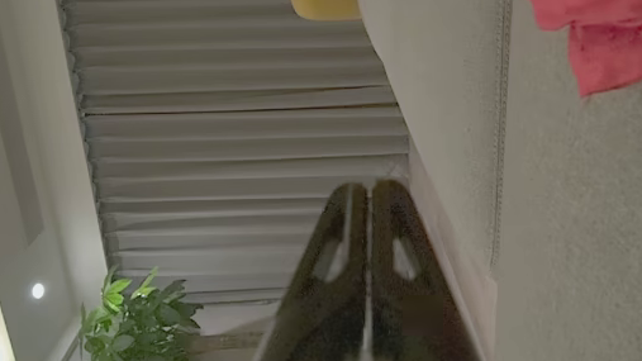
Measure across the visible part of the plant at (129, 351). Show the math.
Actual span ≈ 59.0 cm
Opposite edges: (82, 356), (191, 346)
Span in the image = √((191 − 82)² + (356 − 346)²) = 109 px
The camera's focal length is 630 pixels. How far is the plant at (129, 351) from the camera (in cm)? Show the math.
Distance = focal length × actual span ÷ span in the image = 630 × 59.0 ÷ 109 = 341.0 cm
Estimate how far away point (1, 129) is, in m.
3.400
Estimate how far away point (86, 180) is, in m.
3.852
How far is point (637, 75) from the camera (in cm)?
18.5
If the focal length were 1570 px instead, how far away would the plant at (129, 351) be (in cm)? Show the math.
Distance = focal length × actual span ÷ span in the image = 1570 × 59.0 ÷ 109 = 849.8 cm
